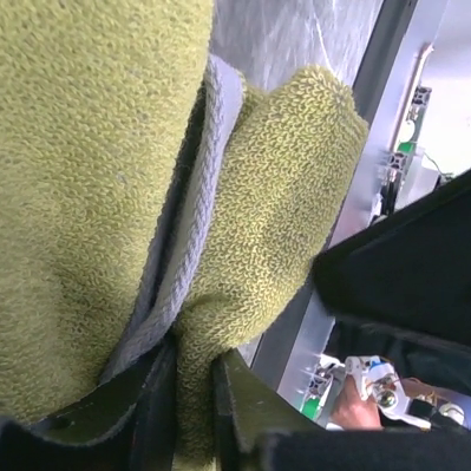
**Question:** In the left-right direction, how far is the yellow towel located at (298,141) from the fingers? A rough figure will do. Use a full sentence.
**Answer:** The side-to-side move that centers the gripper on the yellow towel located at (298,141) is 3 centimetres to the right.

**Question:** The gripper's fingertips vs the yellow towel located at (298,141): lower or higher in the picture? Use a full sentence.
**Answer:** In the picture, the gripper's fingertips appear lower than the yellow towel located at (298,141).

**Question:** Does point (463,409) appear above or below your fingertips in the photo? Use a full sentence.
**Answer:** Point (463,409) appears below the fingertips in the photo.

